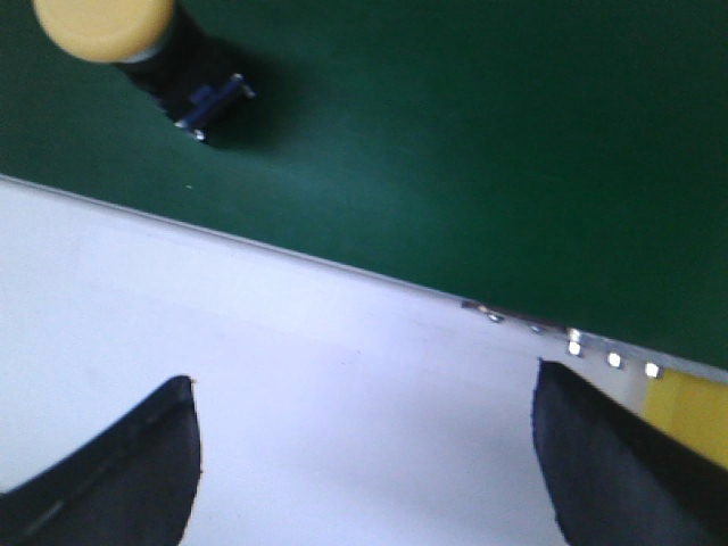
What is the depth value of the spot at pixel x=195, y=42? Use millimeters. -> 191
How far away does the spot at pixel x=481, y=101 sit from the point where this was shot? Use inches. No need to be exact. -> 9
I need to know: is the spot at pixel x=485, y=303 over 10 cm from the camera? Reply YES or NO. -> YES
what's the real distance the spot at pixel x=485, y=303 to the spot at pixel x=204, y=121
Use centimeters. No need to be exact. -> 12
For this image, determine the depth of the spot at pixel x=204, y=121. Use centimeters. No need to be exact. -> 21
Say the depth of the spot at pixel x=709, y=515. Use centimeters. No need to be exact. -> 6
